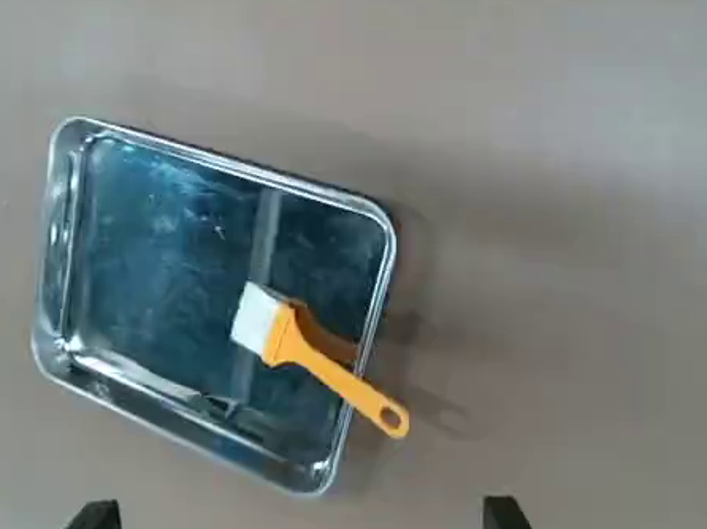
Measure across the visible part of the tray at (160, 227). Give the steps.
Physical span ≈ 20.5 cm
Opposite edges: (158, 431), (235, 158)
Span in the image = sqrt((235 - 158)^2 + (431 - 158)^2) = 284 px
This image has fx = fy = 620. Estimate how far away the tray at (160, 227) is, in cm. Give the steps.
Distance = focal length * physical span / span in the image = 620 * 20.5 / 284 = 44.8 cm
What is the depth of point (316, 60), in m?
0.375
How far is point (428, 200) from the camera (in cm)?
36.5
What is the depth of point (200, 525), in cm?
47.5
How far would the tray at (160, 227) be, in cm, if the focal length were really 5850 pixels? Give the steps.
Distance = focal length * physical span / span in the image = 5850 * 20.5 / 284 = 422.3 cm
